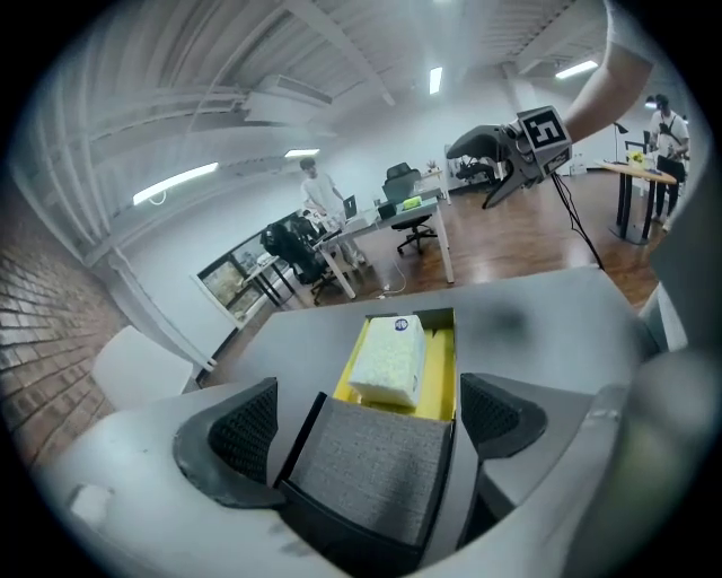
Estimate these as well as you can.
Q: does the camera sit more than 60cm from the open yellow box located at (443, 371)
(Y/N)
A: N.
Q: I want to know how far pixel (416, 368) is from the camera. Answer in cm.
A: Pixel (416, 368) sits about 23.4cm away.
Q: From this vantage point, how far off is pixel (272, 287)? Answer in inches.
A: Its depth is about 123.4in.
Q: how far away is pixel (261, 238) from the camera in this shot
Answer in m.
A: Roughly 1.722m.
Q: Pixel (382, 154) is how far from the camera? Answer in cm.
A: 345.4cm from the camera.
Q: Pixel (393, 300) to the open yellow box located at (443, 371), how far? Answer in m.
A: Straight line: 0.244m.
